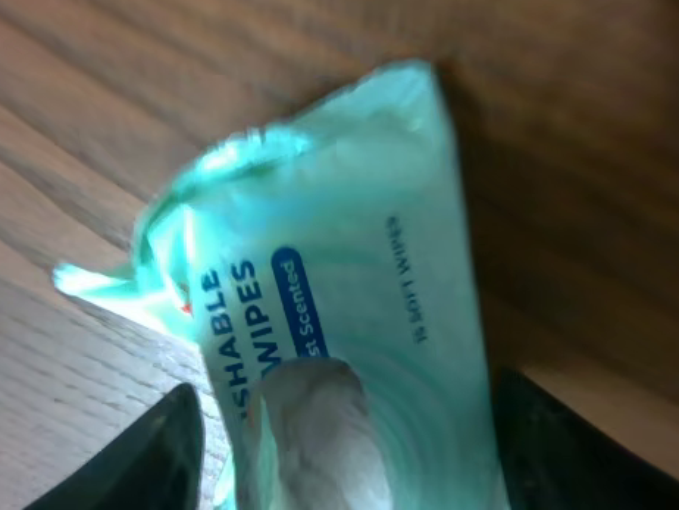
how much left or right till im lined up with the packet 5 millimeters left
